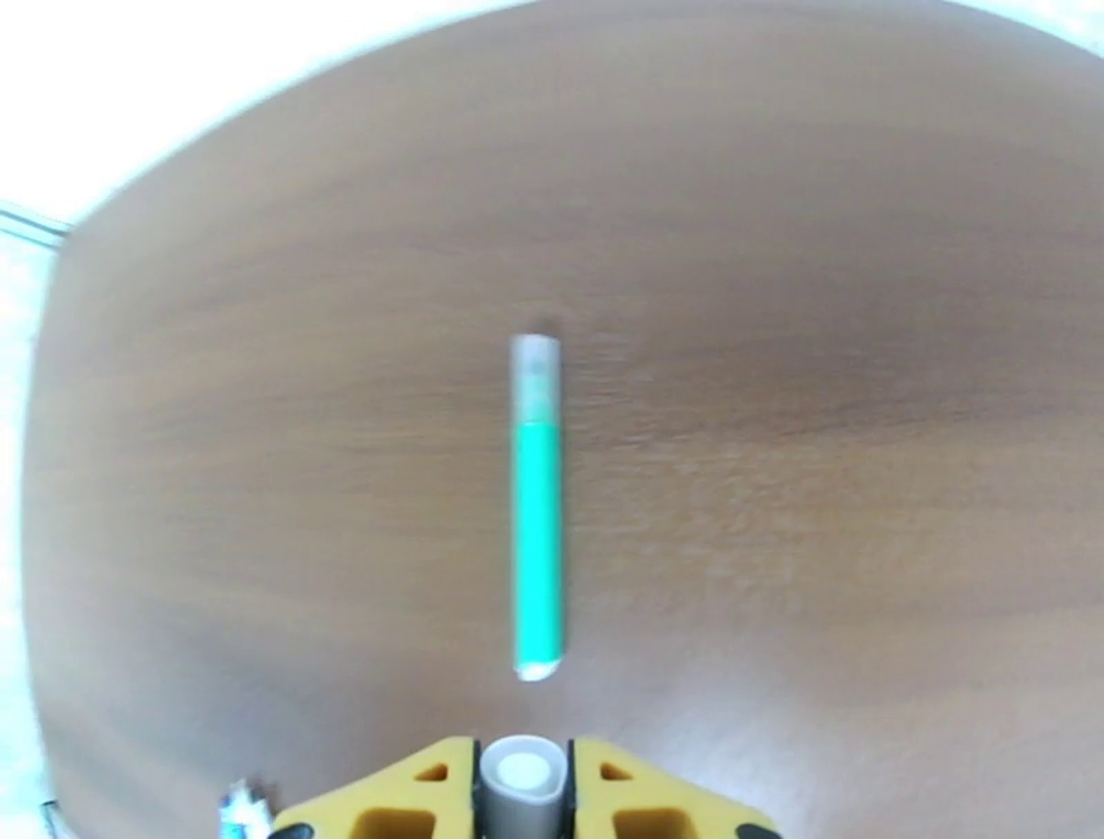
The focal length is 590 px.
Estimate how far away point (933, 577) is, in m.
0.18
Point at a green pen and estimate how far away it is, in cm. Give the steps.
Location: (537, 531)
Opposite edges: (534, 334), (539, 679)
Span in the image = sqrt((539 - 534)**2 + (679 - 334)**2) = 345 px
Physical span ~ 13.8 cm
Depth = focal length * physical span / span in the image = 590 * 13.8 / 345 = 23.6 cm
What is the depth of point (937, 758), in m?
0.17
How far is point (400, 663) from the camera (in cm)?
25.3
